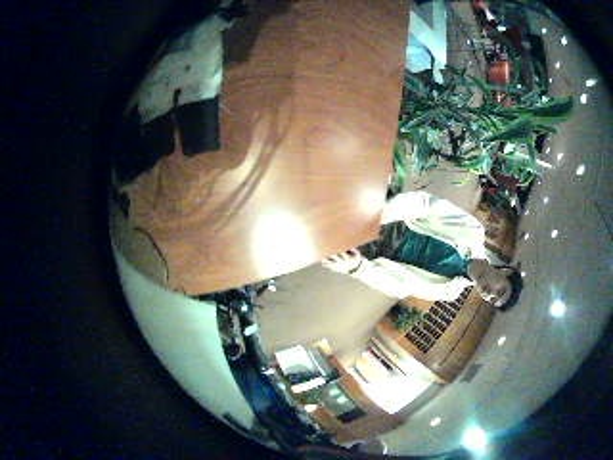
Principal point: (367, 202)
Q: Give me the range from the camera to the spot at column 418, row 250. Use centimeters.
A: 62.3 centimeters
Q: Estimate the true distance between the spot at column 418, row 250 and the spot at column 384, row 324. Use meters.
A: 4.297 meters
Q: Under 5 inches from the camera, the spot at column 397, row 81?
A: no
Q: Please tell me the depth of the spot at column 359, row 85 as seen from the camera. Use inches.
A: 6.4 inches
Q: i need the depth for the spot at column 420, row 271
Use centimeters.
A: 58.8 centimeters
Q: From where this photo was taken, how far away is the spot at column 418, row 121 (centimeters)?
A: 34.5 centimeters
